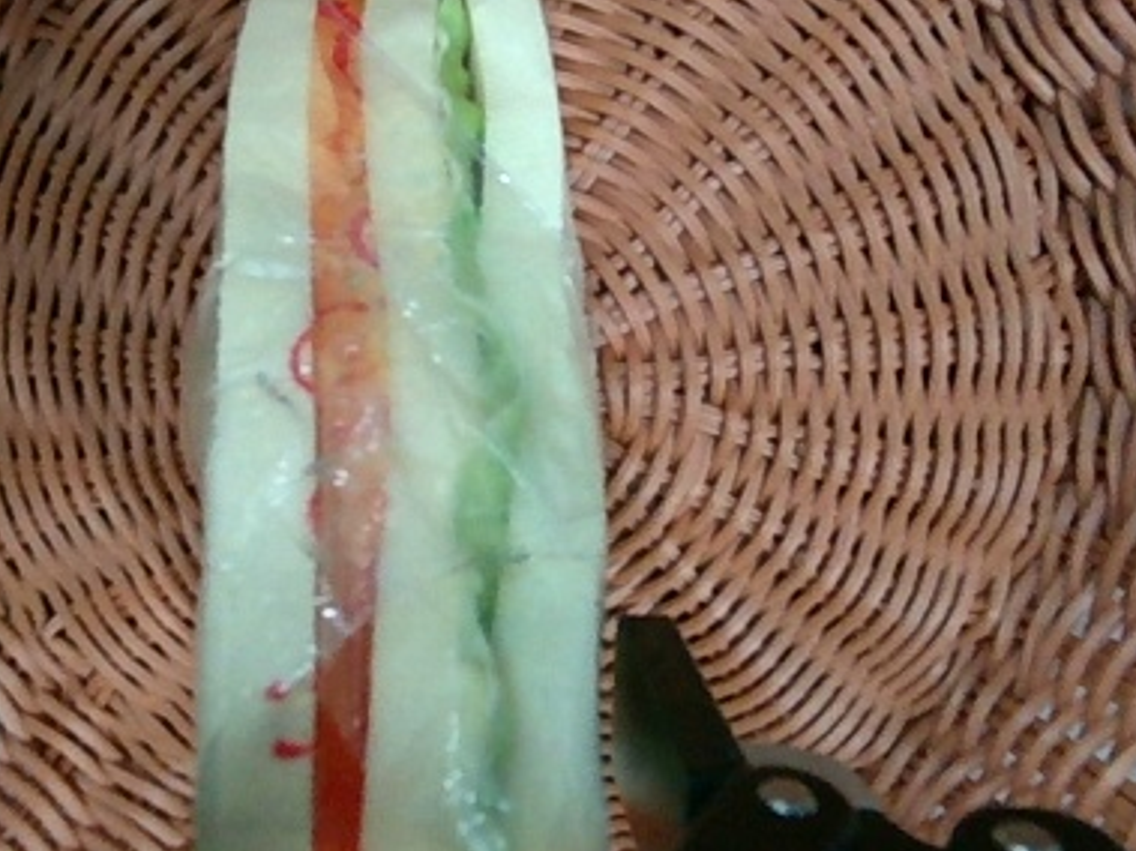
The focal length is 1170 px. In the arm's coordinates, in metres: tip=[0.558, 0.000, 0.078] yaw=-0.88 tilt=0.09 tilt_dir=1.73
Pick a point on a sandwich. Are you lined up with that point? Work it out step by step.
Sandwich: pixel (391, 435)
Going straight down, the gripper lands at: (311, 642)
Offset right in the picture ≈ 0.013 m
Offset up in the picture ≈ 0.035 m
Picture right, in the arm's axes = (cos(yaw), sin(yaw)) = (cos(-0.88), sin(-0.88)) = (0.637, -0.771)
Picture up, in the arm's axes = (-sin(yaw), cos(yaw)) = (0.771, 0.637)
Move = offset right · picture right + offset up · picture up = 0.013 · (0.637, -0.771) + 0.035 · (0.771, 0.637) = (0.035, 0.012) m
Target = tip + move = (0.558, 0.000) + (0.035, 0.012) = (0.593, 0.012) m
Length of the move = √(0.035² + 0.012²) = 0.037 m
Lined up (within 0.02 m)? 0.037 ≥ 0.02, so no
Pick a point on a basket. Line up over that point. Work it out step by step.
Basket: pixel (870, 136)
Going straight down, the gripper lands at: (311, 642)
Offset right in the picture ≈ 0.094 m
Offset up in the picture ≈ 0.069 m
Picture right, in the arm's axes = (cos(yaw), sin(yaw)) = (cos(-0.88), sin(-0.88)) = (0.637, -0.771)
Picture up, in the arm's axes = (-sin(yaw), cos(yaw)) = (0.771, 0.637)
Move = offset right · picture right + offset up · picture up = 0.094 · (0.637, -0.771) + 0.069 · (0.771, 0.637) = (0.113, -0.029) m
Target = tip + move = (0.558, 0.000) + (0.113, -0.029) = (0.671, -0.029) m
Length of the move = √(0.113² + (-0.029)²) = 0.117 m
Already lined up (within 0.02 m)? 0.117 ≥ 0.02, so no
